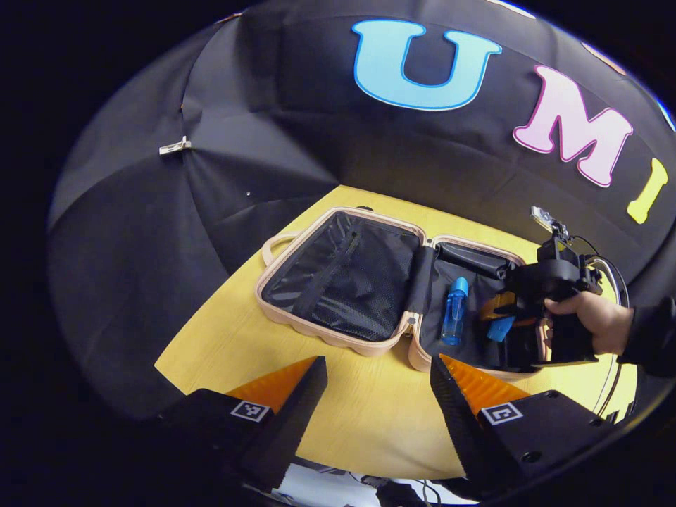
Along the camera's viewing axis, the yellow table @ (368, 415) is 0.230 meters out.
Along the camera's viewing axis, pixel (539, 146) is 0.304 meters out.
Along the camera's viewing axis, the beige suitcase @ (326, 331) is 0.290 meters out.
Along the camera's viewing axis, pixel (298, 382) is 0.108 meters out.
Along the camera's viewing axis, pixel (221, 397) is 0.075 meters out.
Along the camera's viewing axis, pixel (486, 291) is 0.386 meters out.
